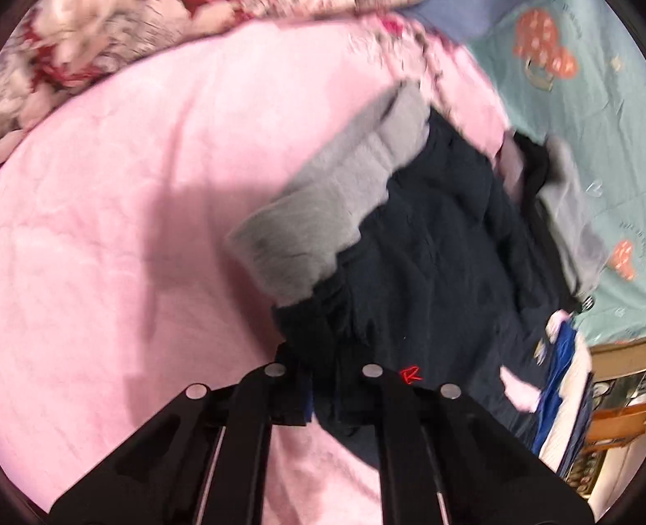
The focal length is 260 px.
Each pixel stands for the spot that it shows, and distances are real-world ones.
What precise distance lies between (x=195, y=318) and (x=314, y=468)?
10.9 centimetres

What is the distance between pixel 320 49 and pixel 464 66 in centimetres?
31.5

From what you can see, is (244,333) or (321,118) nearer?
(244,333)

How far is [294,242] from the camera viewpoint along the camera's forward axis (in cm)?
10.2

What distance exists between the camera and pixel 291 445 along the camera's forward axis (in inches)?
4.38

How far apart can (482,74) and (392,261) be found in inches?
18.41

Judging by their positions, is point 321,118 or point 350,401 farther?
point 321,118

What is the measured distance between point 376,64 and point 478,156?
0.145m

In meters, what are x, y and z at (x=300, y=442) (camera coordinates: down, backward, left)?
(0.099, -0.114, 0.012)

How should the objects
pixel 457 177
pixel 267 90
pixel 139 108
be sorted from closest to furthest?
pixel 139 108
pixel 267 90
pixel 457 177

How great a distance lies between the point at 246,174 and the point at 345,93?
0.124 m

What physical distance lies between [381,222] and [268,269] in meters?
0.090

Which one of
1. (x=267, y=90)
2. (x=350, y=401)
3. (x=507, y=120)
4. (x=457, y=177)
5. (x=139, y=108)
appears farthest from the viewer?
(x=507, y=120)

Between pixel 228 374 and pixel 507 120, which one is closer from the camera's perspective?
pixel 228 374

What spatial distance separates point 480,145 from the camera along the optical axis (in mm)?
286

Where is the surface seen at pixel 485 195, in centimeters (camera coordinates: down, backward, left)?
(-6.0, -19.2, -14.8)

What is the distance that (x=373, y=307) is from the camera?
0.449 feet

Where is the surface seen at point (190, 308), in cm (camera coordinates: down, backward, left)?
(2.2, -10.6, 6.2)

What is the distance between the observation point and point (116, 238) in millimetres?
91

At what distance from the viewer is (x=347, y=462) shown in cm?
12.3

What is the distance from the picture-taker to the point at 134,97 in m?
0.095

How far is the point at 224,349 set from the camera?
0.110 meters

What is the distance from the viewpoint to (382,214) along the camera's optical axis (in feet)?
0.537
